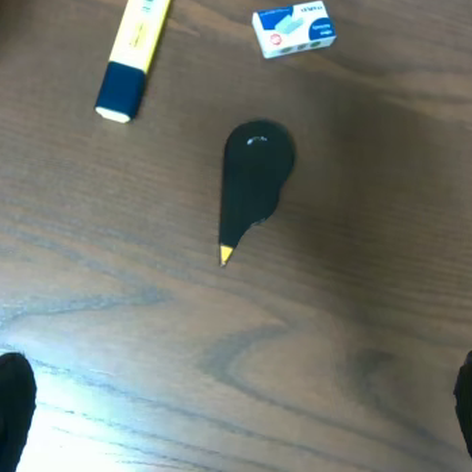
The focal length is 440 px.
Question: How much should the claw move across and up or down to aim at the yellow highlighter in cm?
Answer: 6.6 cm to the left; 6.9 cm up

Question: Depth of the yellow highlighter from the viewer in cm?
Answer: 28.5 cm

